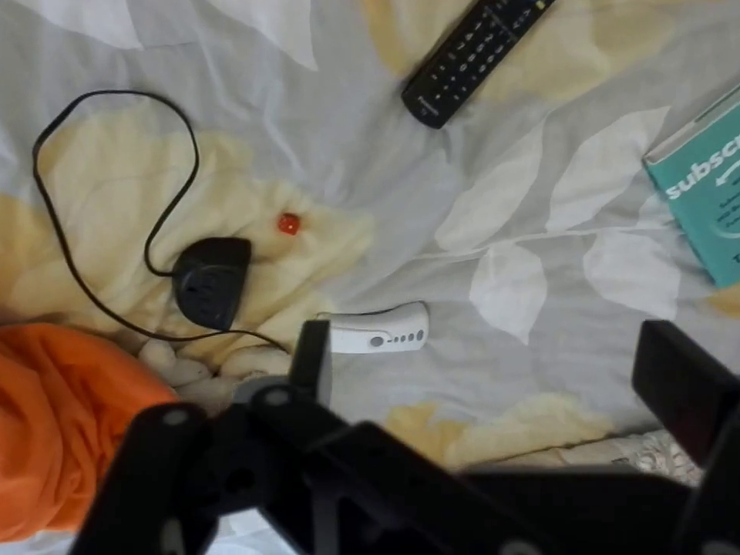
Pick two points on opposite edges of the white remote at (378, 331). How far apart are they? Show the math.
Real size ≈ 4.7 cm
Opposite edges: (376, 313), (381, 352)
Size in the image = √((381 − 376)² + (352 − 313)²) = 39 px
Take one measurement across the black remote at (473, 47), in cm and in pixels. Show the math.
Real size ≈ 4.8 cm
Opposite edges: (454, 30), (494, 66)
Size in the image = √((494 − 454)² + (66 − 30)²) = 54 px
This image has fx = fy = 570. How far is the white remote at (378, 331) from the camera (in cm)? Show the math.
Depth = focal length × real size / size in the image = 570 × 4.7 / 39 = 68.7 cm
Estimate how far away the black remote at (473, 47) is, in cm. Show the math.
Depth = focal length × real size / size in the image = 570 × 4.8 / 54 = 50.7 cm
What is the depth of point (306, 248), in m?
0.576
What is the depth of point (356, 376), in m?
0.701
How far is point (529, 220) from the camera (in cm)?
61.9
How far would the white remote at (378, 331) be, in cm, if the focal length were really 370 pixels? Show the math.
Depth = focal length × real size / size in the image = 370 × 4.7 / 39 = 44.6 cm
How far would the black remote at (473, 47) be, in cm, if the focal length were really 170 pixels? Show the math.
Depth = focal length × real size / size in the image = 170 × 4.8 / 54 = 15.1 cm
